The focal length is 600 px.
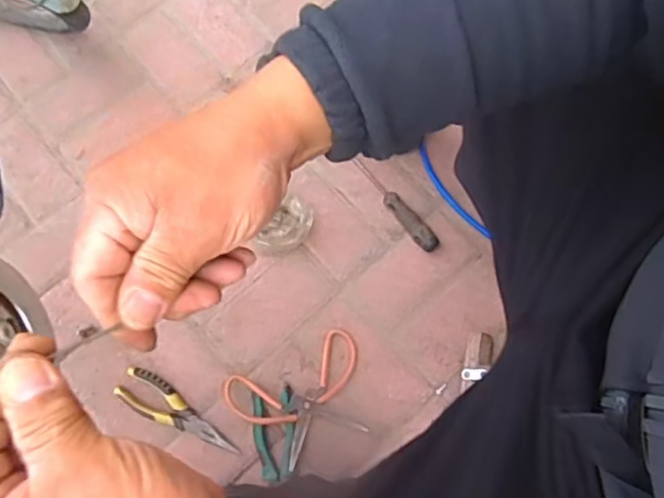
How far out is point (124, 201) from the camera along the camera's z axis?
0.27 metres

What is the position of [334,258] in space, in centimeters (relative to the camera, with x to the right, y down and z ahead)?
(0.4, 1.3, 91.1)

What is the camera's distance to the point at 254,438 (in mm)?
838

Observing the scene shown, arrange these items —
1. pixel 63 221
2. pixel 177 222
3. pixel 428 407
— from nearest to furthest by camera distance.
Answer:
1. pixel 177 222
2. pixel 428 407
3. pixel 63 221

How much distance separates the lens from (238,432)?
2.816 ft

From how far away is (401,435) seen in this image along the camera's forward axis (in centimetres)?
83.8

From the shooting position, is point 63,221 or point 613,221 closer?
point 613,221

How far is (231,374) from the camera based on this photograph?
86.2cm

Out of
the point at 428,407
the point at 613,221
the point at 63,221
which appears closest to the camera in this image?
the point at 613,221

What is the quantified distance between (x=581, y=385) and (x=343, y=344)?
0.52 metres

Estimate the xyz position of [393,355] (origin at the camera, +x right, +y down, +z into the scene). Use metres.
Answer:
(0.089, 0.154, 0.875)

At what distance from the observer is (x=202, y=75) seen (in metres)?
1.01

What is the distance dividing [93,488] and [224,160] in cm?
14.1

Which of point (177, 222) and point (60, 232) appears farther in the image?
point (60, 232)

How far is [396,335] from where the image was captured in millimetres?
882

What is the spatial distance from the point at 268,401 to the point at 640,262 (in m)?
0.56

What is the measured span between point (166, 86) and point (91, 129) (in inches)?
5.53

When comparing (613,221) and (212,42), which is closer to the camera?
(613,221)

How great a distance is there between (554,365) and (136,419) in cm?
62.7

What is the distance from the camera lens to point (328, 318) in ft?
2.94

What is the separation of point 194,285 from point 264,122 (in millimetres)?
86

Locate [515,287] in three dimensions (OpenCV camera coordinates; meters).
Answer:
(0.148, 0.030, 0.483)

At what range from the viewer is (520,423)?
397 millimetres
